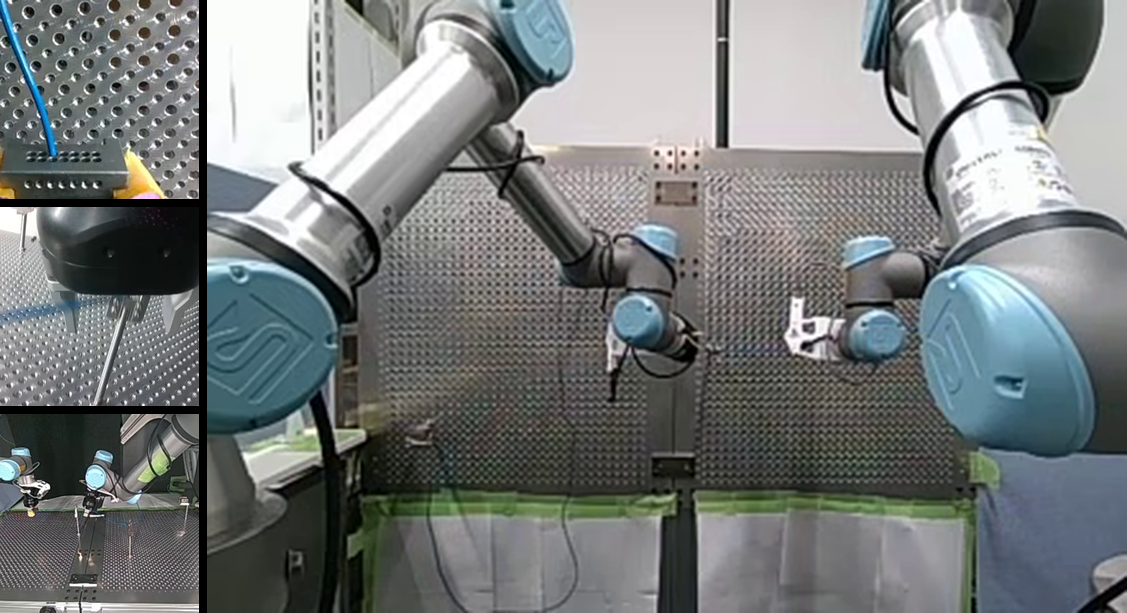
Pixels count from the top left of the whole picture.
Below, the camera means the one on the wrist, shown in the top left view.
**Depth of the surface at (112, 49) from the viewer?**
26.3 cm.

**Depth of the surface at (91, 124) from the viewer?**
28.9 cm.

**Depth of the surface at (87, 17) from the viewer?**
25.4 cm.

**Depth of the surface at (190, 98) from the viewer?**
27.9 cm.

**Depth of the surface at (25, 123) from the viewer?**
29.1 cm.

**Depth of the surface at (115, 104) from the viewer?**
28.1 cm.

